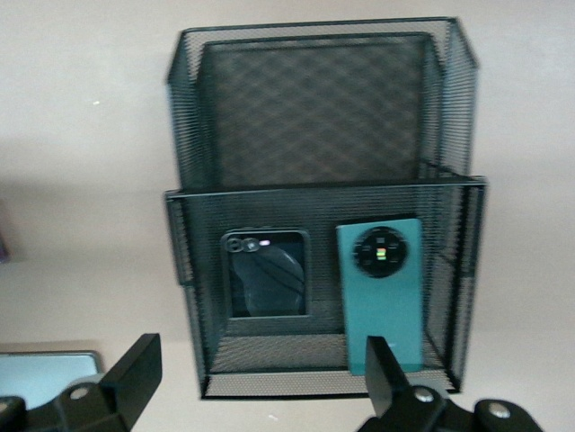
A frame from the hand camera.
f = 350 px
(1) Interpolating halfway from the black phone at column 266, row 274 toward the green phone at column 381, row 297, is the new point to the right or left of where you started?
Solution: Right.
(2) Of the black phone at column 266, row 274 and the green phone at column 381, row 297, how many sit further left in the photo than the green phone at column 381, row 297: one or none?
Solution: One.
